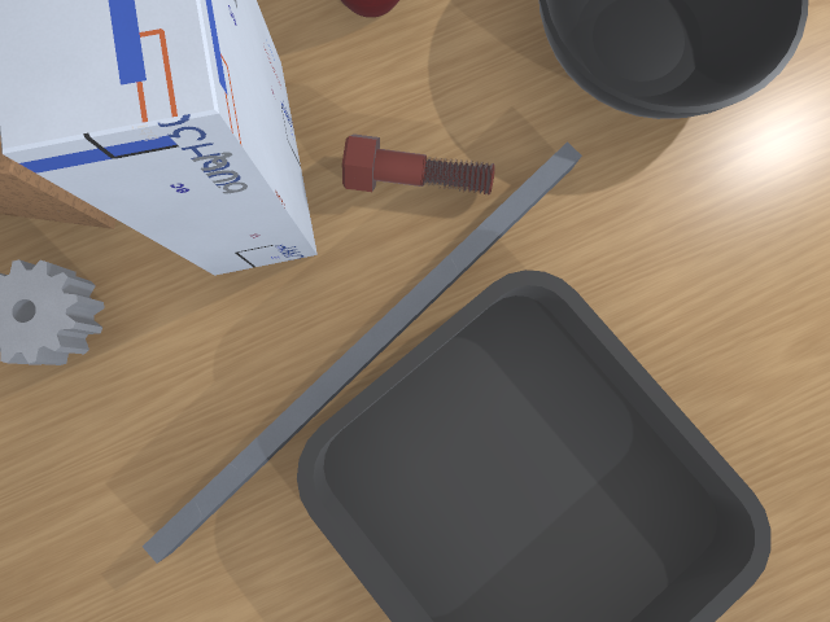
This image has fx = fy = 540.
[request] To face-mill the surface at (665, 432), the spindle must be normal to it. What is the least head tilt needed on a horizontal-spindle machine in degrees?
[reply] 0 deg
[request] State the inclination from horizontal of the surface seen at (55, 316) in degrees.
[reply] 0 deg
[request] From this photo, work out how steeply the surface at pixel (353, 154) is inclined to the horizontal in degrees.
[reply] 1 deg
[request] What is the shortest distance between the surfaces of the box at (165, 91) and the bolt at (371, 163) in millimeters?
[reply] 20mm
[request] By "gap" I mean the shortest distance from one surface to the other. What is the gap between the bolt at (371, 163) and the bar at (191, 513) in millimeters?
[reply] 8mm
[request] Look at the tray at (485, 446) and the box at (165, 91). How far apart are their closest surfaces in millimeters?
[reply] 69mm
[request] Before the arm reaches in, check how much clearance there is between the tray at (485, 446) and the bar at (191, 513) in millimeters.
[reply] 7mm
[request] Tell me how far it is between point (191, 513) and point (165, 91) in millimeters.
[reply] 183mm
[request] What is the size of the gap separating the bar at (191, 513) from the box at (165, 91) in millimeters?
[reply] 48mm
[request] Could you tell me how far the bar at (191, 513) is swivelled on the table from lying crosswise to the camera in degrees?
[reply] 44 deg
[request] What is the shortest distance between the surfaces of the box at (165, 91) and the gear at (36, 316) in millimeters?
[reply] 56mm
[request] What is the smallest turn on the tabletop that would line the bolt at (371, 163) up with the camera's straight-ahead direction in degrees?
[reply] 88 deg
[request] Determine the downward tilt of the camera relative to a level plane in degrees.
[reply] 82 deg
